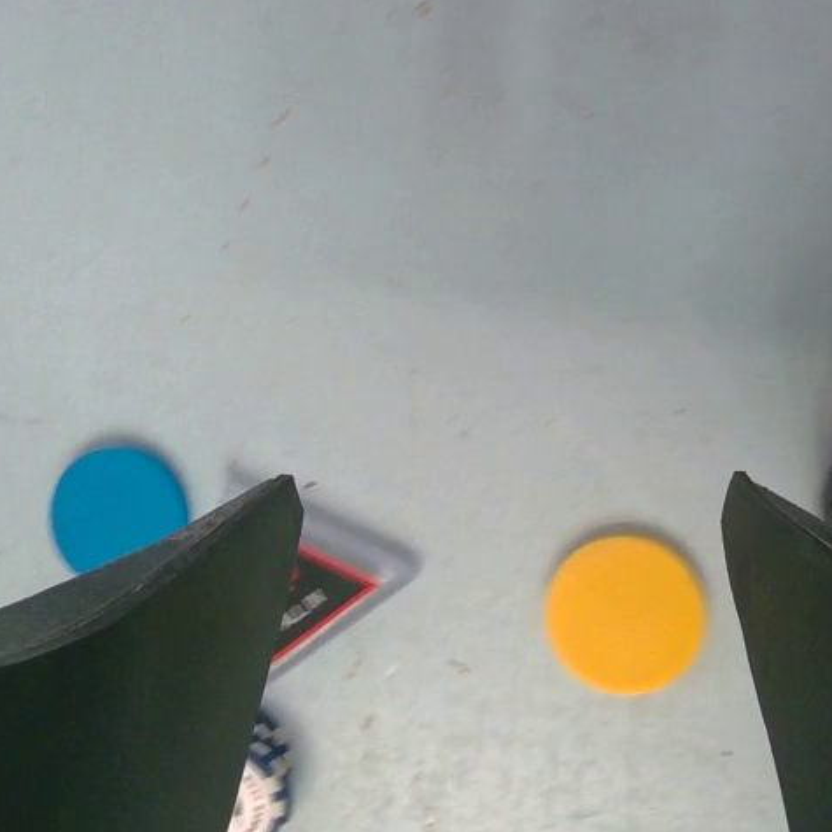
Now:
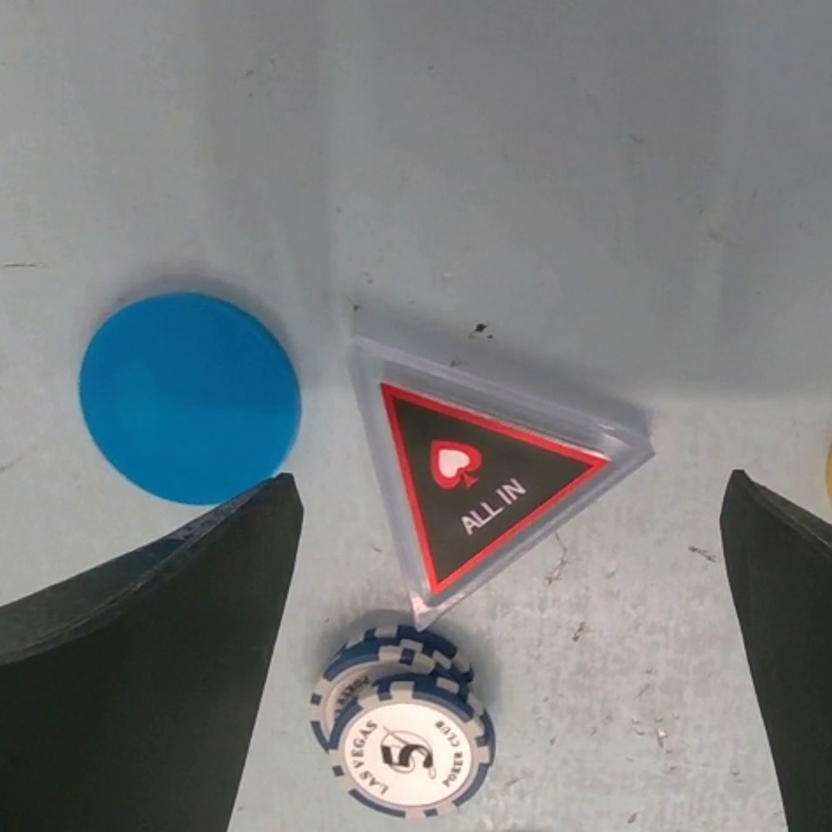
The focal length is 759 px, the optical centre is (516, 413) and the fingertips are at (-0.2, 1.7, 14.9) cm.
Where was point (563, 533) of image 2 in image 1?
[355, 638]
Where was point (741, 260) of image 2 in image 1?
[481, 451]
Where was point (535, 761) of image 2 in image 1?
out of view
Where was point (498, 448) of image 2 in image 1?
[308, 565]
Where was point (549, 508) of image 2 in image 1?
[339, 615]
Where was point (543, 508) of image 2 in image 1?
[335, 615]
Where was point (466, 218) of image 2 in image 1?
[306, 413]
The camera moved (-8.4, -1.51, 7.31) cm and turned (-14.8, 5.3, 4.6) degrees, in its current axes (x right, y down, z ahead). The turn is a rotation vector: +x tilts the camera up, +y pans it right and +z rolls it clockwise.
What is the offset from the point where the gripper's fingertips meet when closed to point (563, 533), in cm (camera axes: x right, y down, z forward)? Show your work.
Match in image 1: (355, 638)
Lens distortion: small
Without the rotation = (355, 638) rotated by (14.8, -5.3, -4.6) degrees = (299, 453)
Shift in x = 299 - 563 = -264 px
Pixels from centre = 299 - 516 = -217 px
Depth = (focal length * move right - pixels from centre * move ahead) / shift = (759 * (-8.4) - (-217) * 7.31) / (-264) = (-6375.6 - (-1586.27)) / (-264) = -4789.33 / (-264) = 18.1 cm
Right of the camera = (x - centre x) * depth / focal length = (563 - 516) * 18.1 / 759 = 1.1 cm
Down from the camera = (y - centre y) * depth / focal length = (533 - 413) * 18.1 / 759 = 2.9 cm
From the fingertips = (right, down, depth) - fingertips = (1.1, 2.9, 18.1) - (-0.2, 1.7, 14.9) = (1.3, 1.2, 3.2) cm
If I closed now, would that point be between the fingertips? no
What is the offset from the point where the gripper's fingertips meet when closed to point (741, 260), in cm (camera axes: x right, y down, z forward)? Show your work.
Match in image 1: (481, 451)
Lens distortion: small
Without the rotation = (481, 451) rotated by (14.8, -5.3, -4.6) degrees = (404, 258)
Shift in x = 404 - 741 = -337 px
Pixels from centre = 404 - 516 = -112 px
Depth = (focal length * move right - pixels from centre * move ahead) / shift = (759 * (-8.4) - (-112) * 7.31) / (-337) = (-6375.6 - (-818.72)) / (-337) = -5556.88 / (-337) = 16.5 cm
Right of the camera = (x - centre x) * depth / focal length = (741 - 516) * 16.5 / 759 = 4.9 cm
Down from the camera = (y - centre y) * depth / focal length = (260 - 413) * 16.5 / 759 = -3.3 cm
From the fingertips = (right, down, depth) - fingertips = (4.9, -3.3, 16.5) - (-0.2, 1.7, 14.9) = (5.1, -5.0, 1.6) cm
If I closed now, would that point be between the fingertips? no
